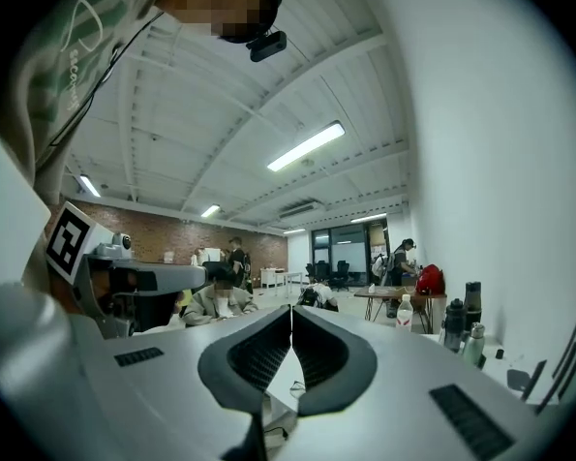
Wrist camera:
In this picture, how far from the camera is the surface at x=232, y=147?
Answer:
Approx. 82 in.
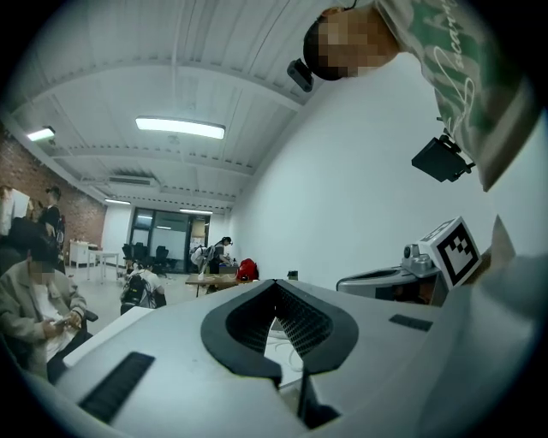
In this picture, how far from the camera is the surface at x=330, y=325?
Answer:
Approx. 2 in.
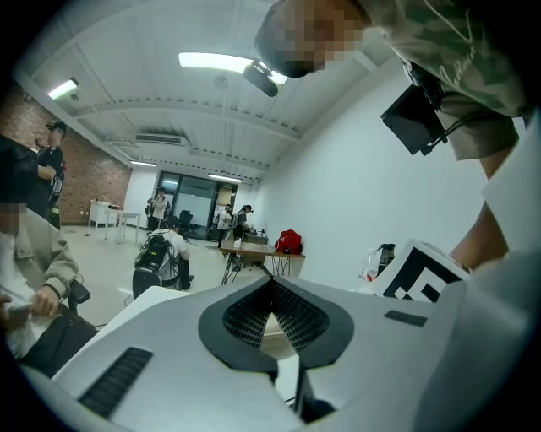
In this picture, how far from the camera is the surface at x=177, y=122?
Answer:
Approx. 75 in.
